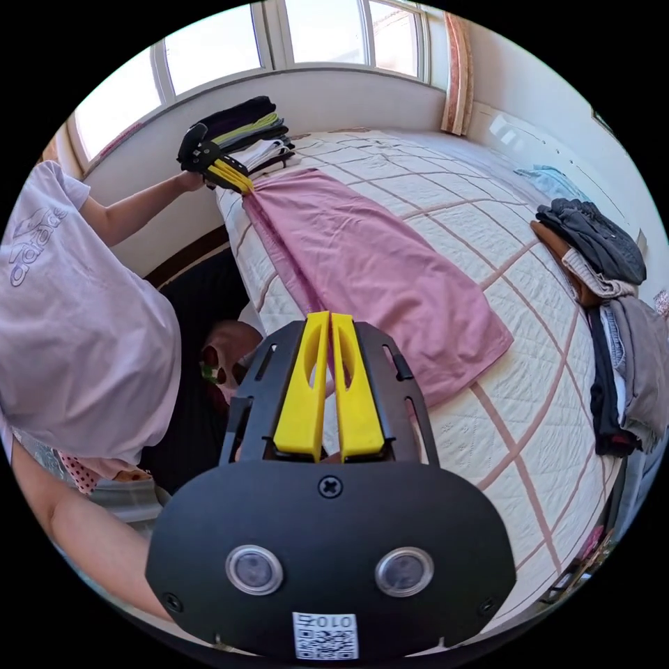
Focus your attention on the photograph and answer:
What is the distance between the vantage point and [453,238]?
299mm

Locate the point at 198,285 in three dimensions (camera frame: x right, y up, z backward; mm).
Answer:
(-387, 157, -459)

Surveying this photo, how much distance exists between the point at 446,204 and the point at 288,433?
54.7 cm

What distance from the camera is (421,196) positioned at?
14.65 inches

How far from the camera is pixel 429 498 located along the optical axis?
0.041 m

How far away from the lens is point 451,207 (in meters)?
0.355

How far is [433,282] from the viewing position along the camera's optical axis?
0.226m

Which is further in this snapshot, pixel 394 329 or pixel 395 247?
pixel 395 247

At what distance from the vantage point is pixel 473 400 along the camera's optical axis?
18.5 centimetres

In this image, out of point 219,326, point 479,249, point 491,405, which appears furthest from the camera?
point 219,326

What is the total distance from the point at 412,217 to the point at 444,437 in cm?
38.0

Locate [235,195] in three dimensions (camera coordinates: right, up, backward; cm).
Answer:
(-30.9, 45.2, -46.1)

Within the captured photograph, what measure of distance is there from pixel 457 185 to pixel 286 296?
0.637m

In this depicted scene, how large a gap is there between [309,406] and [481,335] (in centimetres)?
21.7

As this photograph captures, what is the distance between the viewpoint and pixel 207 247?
4.211 ft

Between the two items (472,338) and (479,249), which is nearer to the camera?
(472,338)

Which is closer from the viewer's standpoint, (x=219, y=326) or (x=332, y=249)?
(x=332, y=249)

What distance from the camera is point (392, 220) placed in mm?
288

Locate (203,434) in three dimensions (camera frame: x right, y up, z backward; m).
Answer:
(-0.228, -0.161, -0.269)

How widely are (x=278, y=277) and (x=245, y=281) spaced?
134 millimetres

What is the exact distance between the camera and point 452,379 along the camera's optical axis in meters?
0.188

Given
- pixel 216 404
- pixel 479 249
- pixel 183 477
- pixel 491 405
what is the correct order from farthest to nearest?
pixel 216 404 → pixel 479 249 → pixel 183 477 → pixel 491 405

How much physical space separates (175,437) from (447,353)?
42.5 cm
